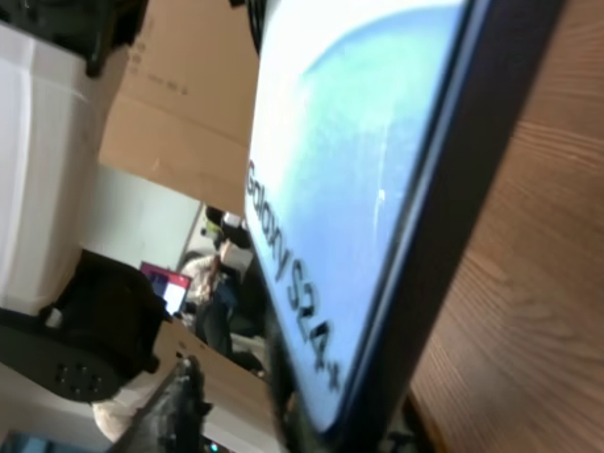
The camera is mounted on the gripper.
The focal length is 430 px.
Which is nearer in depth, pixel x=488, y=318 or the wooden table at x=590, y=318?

the wooden table at x=590, y=318

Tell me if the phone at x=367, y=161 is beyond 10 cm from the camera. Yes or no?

no

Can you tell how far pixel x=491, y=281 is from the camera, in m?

0.514 m

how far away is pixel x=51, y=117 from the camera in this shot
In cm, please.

19.8 cm

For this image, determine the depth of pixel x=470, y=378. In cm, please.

49.0 cm

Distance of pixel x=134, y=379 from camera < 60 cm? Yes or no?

yes

